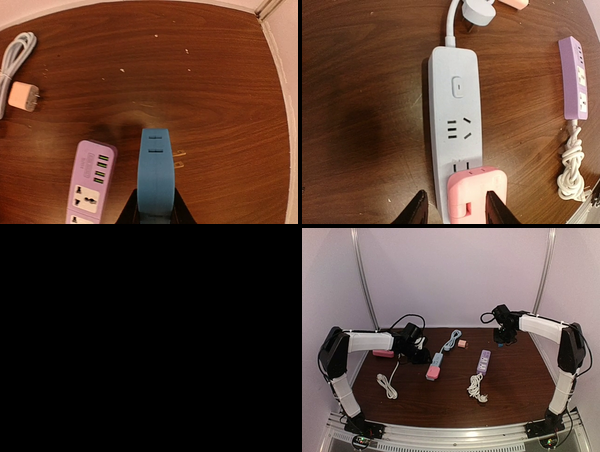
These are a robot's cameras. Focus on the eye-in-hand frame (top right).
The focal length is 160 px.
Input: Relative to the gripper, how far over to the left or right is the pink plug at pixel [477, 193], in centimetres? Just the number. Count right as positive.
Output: +1.8
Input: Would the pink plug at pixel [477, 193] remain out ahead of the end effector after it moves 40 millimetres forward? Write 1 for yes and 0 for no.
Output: 0
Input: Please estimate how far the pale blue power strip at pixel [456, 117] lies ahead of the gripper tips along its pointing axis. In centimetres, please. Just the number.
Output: 5.9
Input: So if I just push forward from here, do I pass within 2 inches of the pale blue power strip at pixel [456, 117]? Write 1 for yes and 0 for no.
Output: 1
